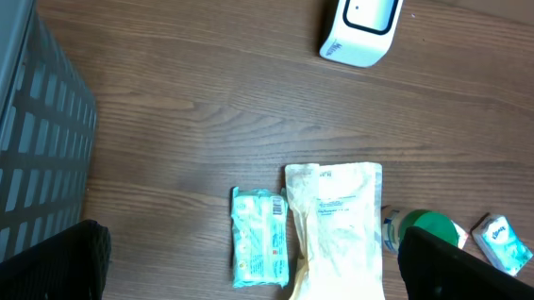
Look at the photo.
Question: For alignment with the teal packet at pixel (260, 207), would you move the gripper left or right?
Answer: Easy: right.

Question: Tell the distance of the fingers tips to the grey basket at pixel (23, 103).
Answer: 17.3cm from the fingertips.

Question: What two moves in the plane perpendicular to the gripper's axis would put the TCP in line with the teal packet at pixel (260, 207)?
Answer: You'd move 1.1cm right and 19.5cm down.

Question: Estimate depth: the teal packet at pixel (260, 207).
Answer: Close to 40.2cm.

